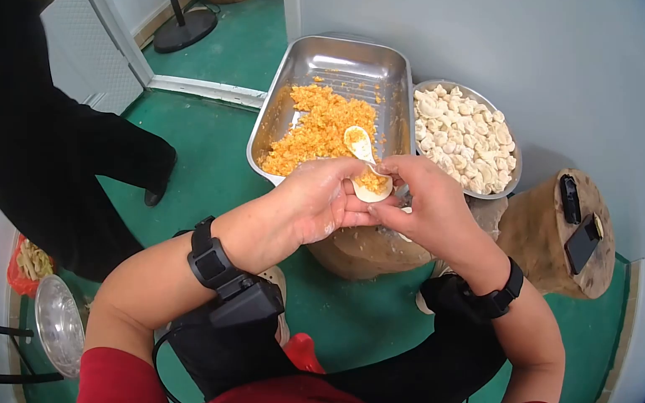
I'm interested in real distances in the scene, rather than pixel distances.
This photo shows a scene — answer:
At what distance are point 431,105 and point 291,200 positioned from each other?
37.7 cm

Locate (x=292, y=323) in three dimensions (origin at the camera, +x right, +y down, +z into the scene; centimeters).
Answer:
(-8.5, 36.0, 69.4)

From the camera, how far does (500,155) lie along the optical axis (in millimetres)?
404

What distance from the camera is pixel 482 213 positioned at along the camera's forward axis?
1.336 feet

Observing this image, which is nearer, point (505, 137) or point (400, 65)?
point (505, 137)

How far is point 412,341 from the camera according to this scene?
0.684 meters

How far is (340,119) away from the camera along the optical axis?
16.45 inches

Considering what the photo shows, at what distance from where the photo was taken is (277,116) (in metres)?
0.419

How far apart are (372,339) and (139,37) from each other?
1.915m

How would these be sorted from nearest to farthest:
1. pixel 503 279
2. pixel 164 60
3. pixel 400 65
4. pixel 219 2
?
pixel 503 279 < pixel 400 65 < pixel 164 60 < pixel 219 2

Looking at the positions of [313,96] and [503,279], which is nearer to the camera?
[503,279]

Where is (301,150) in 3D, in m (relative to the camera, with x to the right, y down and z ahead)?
(-0.034, -0.083, 0.416)

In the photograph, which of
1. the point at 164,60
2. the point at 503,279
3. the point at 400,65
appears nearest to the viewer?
the point at 503,279

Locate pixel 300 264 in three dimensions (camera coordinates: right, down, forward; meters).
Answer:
(-0.064, 0.183, 0.730)

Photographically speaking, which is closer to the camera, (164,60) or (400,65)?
(400,65)

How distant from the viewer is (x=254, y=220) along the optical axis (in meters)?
0.206

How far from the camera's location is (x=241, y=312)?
0.199 m

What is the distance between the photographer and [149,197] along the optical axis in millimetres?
770

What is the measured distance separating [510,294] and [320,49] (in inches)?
21.76

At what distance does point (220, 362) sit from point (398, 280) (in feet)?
1.919

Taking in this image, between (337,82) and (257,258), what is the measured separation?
1.385 feet

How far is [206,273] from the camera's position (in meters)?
0.191

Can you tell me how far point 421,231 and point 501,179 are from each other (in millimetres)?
286
